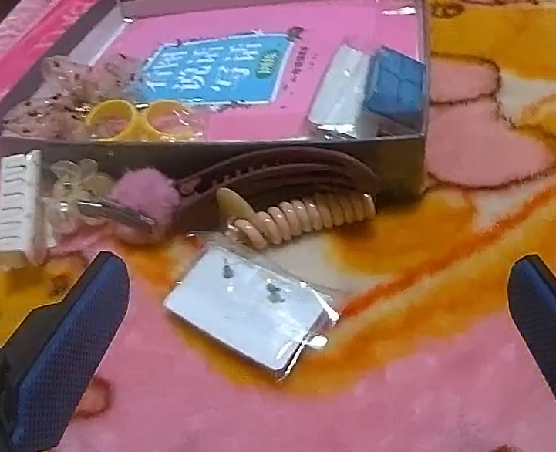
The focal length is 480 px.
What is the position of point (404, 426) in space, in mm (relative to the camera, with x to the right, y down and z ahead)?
(46, 79, 166)

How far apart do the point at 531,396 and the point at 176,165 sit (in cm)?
19.9

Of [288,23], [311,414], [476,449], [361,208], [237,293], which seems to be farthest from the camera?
[288,23]

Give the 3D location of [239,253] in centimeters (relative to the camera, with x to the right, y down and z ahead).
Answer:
(-1.8, 1.3, 22.7)

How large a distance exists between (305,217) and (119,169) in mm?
109

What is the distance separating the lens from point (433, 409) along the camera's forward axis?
168mm

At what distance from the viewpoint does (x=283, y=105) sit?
29.7cm

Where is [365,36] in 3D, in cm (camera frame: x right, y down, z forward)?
(6.5, -14.1, 32.9)

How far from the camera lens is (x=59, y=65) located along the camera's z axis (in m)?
0.319

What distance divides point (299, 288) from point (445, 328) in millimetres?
63

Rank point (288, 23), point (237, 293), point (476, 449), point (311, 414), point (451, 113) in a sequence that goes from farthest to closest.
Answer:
point (288, 23) → point (451, 113) → point (237, 293) → point (311, 414) → point (476, 449)

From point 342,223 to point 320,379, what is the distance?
8.1 cm

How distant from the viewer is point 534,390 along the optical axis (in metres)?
0.161

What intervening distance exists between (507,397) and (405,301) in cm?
6.2

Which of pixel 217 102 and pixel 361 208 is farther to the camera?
pixel 217 102

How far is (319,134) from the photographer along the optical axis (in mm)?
258

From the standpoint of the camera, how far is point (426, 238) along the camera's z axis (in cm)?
21.9

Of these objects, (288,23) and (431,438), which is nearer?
(431,438)

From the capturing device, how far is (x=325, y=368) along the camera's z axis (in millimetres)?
188

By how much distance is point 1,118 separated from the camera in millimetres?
313

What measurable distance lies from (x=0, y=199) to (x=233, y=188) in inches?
5.60

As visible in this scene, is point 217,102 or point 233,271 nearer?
point 233,271

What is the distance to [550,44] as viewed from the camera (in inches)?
11.20
